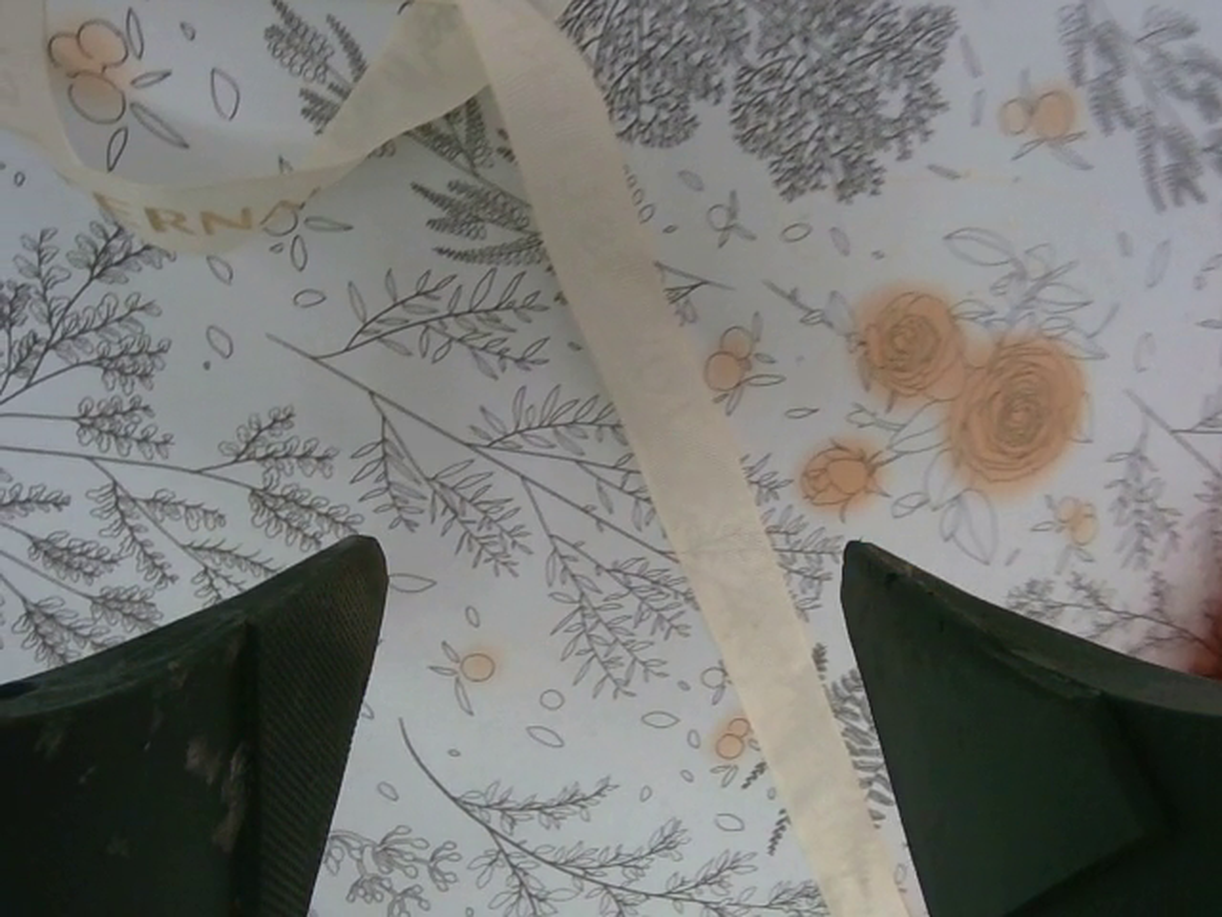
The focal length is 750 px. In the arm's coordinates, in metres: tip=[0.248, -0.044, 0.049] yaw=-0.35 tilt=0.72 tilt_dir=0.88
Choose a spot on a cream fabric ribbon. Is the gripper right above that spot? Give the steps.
Cream fabric ribbon: at (451, 46)
Where the gripper would land: (567, 505)
Gap right in the picture ~ -0.026 m
Gap up in the picture ~ 0.102 m
Picture right, in the arm's axes = (cos(yaw), sin(yaw)) = (cos(-0.35), sin(-0.35)) = (0.939, -0.343)
Picture up, in the arm's axes = (-sin(yaw), cos(yaw)) = (0.343, 0.939)
Move = gap right * picture right + gap up * picture up = -0.026 * (0.939, -0.343) + 0.102 * (0.343, 0.939) = (0.011, 0.105) m
New position = tip + move = (0.248, -0.044) + (0.011, 0.105) = (0.259, 0.061) m
Distance to move = sqrt(0.011**2 + 0.105**2) = 0.106 m
Lined up (within 0.02 m)? 0.106 >= 0.02, so no
